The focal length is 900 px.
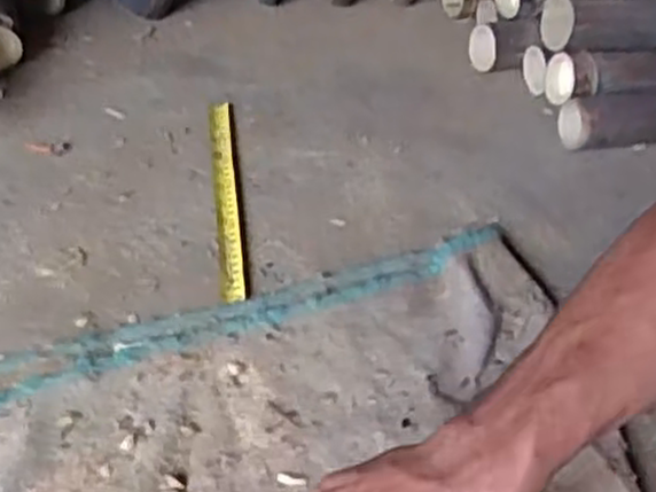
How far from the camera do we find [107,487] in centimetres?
60.5

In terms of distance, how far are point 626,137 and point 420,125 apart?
212 mm

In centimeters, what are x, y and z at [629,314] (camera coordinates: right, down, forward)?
(14.3, 3.2, 44.2)

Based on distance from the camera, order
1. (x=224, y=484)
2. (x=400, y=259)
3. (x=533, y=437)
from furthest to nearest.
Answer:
1. (x=400, y=259)
2. (x=224, y=484)
3. (x=533, y=437)

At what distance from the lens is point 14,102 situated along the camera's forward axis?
3.050ft

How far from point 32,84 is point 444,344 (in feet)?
1.735

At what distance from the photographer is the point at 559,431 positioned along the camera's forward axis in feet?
1.394

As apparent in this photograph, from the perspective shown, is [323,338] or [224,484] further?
[323,338]

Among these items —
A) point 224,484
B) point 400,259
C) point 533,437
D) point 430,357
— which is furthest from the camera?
point 400,259

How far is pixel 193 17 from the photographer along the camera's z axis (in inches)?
42.46

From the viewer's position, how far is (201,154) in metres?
0.909

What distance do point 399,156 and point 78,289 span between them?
14.39 inches

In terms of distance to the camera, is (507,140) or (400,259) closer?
(400,259)

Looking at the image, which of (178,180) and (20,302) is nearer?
(20,302)

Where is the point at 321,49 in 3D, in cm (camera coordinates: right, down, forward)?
(-0.7, -23.3, 106.7)

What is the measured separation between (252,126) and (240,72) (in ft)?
0.301

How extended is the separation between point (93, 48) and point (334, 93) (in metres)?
0.282

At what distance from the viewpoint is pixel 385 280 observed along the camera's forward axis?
2.588 ft

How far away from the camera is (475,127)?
980mm

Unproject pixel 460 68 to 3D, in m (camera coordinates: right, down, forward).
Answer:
(0.155, -0.209, 1.061)

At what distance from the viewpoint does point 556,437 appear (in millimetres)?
425

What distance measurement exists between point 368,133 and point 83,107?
301 mm

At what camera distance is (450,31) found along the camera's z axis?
1125 millimetres
